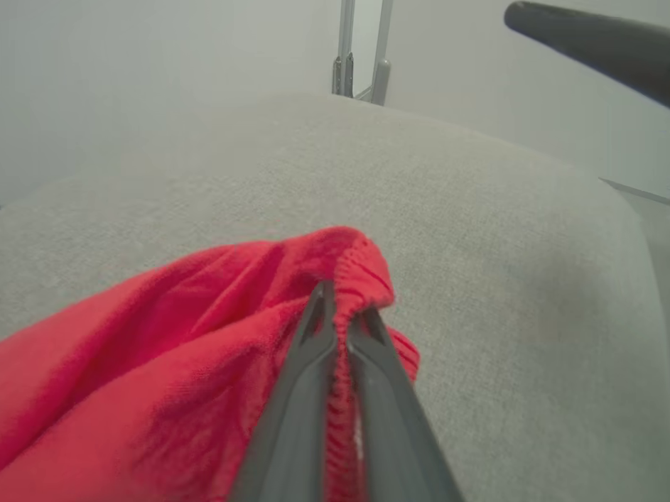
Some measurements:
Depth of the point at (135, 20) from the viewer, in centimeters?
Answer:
57.7 centimeters.
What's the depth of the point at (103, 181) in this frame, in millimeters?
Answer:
315 millimeters.
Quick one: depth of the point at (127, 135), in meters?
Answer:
0.645 meters.
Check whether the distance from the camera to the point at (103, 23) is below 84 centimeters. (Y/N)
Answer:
Y.
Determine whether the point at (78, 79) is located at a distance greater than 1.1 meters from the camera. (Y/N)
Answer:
N.
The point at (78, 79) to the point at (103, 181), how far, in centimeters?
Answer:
35.4 centimeters.
